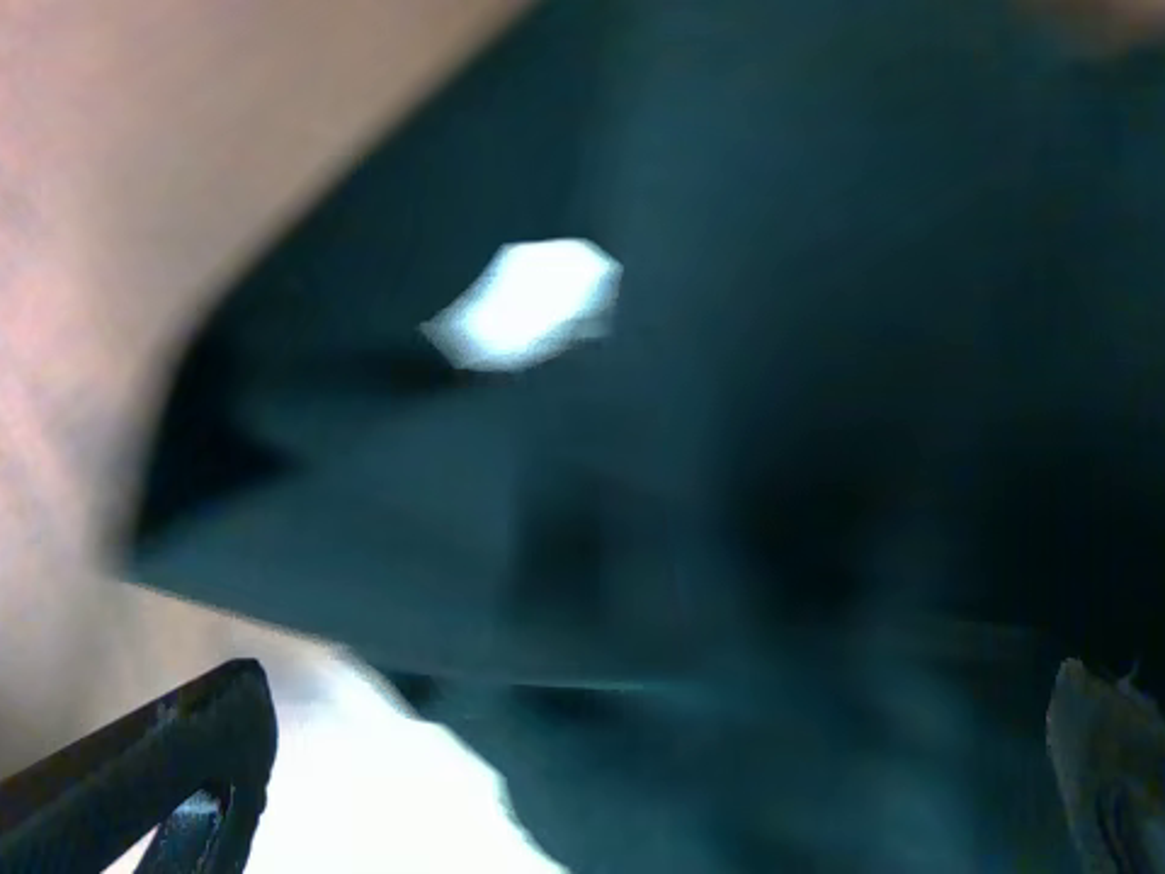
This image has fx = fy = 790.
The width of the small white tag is 0.033 meters.
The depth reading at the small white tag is 0.213 meters.
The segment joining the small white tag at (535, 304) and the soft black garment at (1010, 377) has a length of 0.120 meters.
